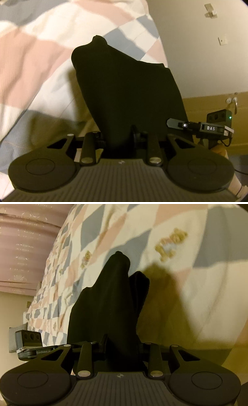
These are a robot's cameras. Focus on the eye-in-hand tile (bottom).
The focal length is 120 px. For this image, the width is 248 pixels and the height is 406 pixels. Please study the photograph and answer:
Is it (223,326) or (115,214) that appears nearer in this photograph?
(223,326)

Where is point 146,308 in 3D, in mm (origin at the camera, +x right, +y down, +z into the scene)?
(43, 7, 234)

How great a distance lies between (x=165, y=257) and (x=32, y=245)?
2063mm

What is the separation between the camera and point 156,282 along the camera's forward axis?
0.738 feet

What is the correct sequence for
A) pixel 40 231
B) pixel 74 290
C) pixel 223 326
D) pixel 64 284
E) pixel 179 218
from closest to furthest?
pixel 223 326
pixel 179 218
pixel 74 290
pixel 64 284
pixel 40 231

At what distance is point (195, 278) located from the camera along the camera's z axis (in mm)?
170

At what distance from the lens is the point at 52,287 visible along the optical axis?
0.79 m

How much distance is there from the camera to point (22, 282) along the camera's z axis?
5.637 feet

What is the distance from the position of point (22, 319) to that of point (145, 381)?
2443mm

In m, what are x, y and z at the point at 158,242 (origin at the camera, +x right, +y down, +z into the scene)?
(0.072, -0.131, 0.228)

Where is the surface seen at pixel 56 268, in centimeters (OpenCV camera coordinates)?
(-50.2, -27.7, 79.1)

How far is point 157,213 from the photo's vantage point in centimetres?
22.8

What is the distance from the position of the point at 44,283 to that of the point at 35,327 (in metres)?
0.55

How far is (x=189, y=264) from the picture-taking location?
179 mm

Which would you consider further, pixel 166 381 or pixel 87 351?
pixel 87 351

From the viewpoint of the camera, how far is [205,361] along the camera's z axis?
5.7 cm

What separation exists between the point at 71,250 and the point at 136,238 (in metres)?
0.41

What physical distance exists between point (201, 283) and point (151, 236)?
153mm

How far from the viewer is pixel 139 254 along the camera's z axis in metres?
0.26

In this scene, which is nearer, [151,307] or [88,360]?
[88,360]

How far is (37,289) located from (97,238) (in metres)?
2.00

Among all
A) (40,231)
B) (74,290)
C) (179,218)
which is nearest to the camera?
(179,218)

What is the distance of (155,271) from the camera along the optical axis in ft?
0.75
